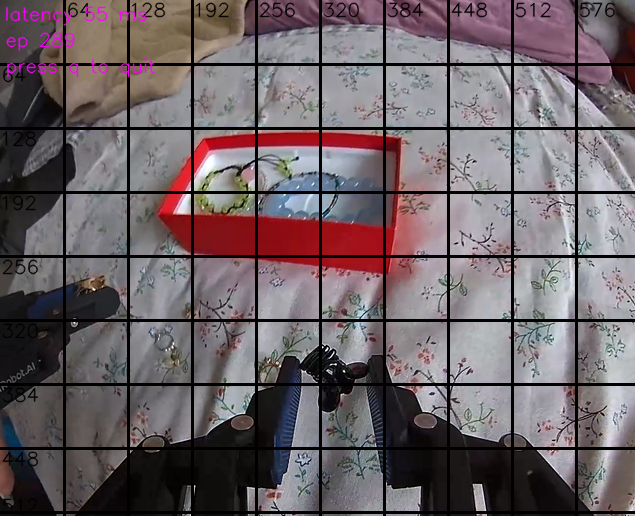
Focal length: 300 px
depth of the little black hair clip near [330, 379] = 11 cm
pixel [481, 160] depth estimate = 26 cm
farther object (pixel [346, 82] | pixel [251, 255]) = Pixel [346, 82]
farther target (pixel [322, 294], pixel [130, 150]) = Pixel [130, 150]
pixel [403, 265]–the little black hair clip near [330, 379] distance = 13 cm
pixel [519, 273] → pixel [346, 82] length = 31 cm
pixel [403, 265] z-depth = 22 cm
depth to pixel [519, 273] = 19 cm
